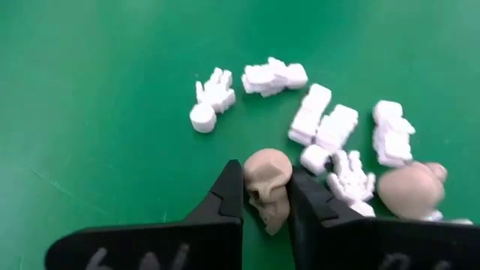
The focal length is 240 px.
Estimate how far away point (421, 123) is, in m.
0.12
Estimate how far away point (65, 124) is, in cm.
12.2
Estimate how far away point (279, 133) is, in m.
0.12
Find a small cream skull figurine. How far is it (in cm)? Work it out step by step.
Position in the image: (267, 166)
Opposite edges: (247, 191), (286, 191)
Span in the image = 286 - 247 = 39 px
Real span: about 1.4 cm
Distance from the camera = focal length * real span / span in the image = 240 * 1.4 / 39 = 8.6 cm
